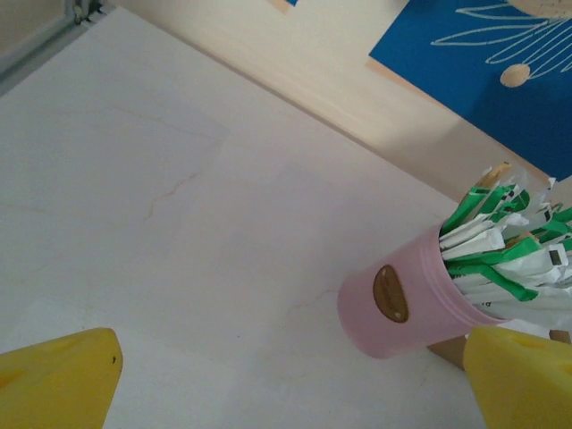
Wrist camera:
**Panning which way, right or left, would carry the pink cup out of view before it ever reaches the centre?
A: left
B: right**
A: left

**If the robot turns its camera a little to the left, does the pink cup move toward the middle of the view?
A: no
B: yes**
A: no

